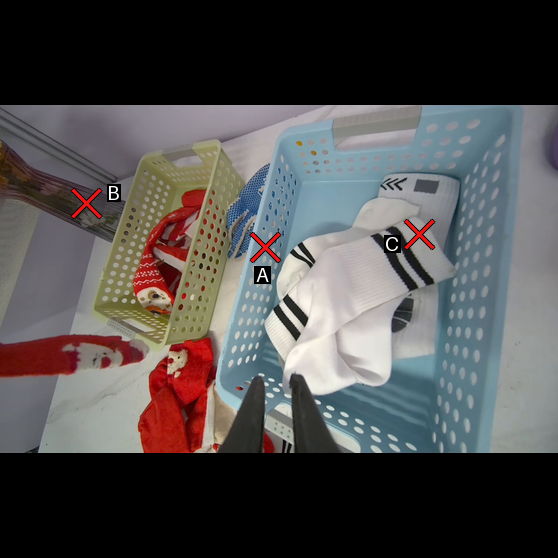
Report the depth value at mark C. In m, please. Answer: Approximately 0.203 m.
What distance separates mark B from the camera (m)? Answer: Approximately 0.405 m.
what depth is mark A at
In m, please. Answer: Approximately 0.242 m.
